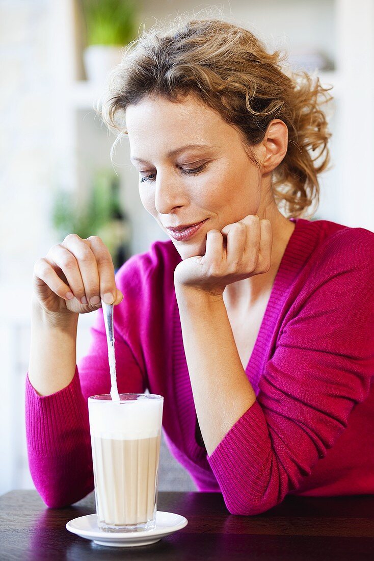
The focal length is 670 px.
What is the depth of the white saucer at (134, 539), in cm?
86.4
